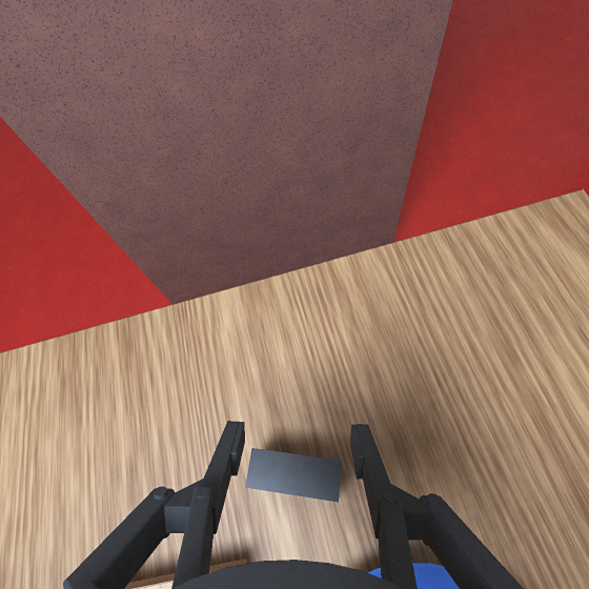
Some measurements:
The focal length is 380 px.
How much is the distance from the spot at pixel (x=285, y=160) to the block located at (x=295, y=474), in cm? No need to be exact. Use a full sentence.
The block located at (x=295, y=474) lies at a distance from the spot at pixel (x=285, y=160) of about 57 centimeters.

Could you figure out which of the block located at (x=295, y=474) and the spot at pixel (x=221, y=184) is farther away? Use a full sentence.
From the camera's viewpoint, the farther of the block located at (x=295, y=474) and the spot at pixel (x=221, y=184) is the spot at pixel (x=221, y=184).

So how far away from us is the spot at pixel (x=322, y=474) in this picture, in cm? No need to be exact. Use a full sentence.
The range from the camera to the spot at pixel (x=322, y=474) is 26 centimeters.

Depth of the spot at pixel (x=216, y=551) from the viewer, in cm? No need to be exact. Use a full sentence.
Looking through the camera, the spot at pixel (x=216, y=551) is about 28 centimeters away.

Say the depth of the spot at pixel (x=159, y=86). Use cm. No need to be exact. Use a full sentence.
The spot at pixel (x=159, y=86) has a depth from the camera of 52 centimeters.

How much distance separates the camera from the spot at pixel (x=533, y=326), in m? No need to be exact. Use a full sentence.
Along the camera's viewing axis, the spot at pixel (x=533, y=326) is 0.33 meters out.

